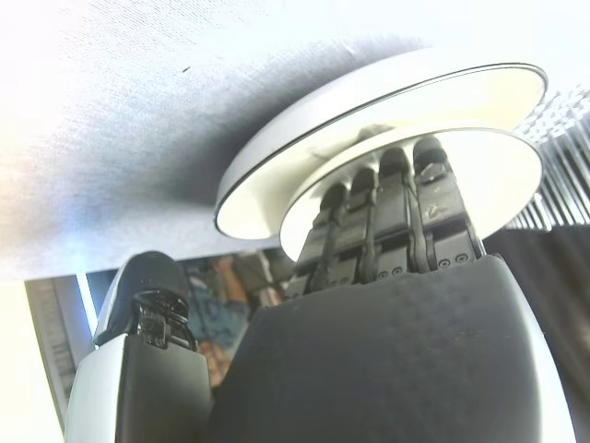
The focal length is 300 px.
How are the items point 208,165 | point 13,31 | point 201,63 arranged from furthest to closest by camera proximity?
point 208,165
point 201,63
point 13,31

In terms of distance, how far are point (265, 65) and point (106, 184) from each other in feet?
0.298

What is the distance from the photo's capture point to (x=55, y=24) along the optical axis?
66 mm

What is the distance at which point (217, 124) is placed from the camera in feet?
0.405

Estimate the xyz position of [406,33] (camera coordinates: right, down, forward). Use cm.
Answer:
(3.3, -7.5, 11.2)

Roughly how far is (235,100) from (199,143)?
30 millimetres

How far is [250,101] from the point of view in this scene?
11.7 cm

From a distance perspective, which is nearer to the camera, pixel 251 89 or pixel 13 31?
pixel 13 31

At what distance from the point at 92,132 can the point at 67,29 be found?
41mm

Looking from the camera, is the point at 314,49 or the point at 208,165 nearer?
the point at 314,49

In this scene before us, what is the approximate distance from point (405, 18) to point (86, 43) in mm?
97

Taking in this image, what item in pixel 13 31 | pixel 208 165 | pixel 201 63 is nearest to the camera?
pixel 13 31

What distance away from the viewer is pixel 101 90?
0.290ft

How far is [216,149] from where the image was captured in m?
0.141

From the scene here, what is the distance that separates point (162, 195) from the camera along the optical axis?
16.7 cm

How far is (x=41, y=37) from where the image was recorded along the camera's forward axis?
0.068 meters

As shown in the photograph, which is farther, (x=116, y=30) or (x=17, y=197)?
(x=17, y=197)

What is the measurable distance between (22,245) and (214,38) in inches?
6.41

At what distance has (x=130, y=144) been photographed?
0.380ft

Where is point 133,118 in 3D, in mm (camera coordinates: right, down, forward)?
(-63, -40, 104)

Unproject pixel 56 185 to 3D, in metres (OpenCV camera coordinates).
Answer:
(-0.106, -0.021, 0.123)

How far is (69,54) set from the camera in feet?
0.243

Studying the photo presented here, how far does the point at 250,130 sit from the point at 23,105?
0.249 feet
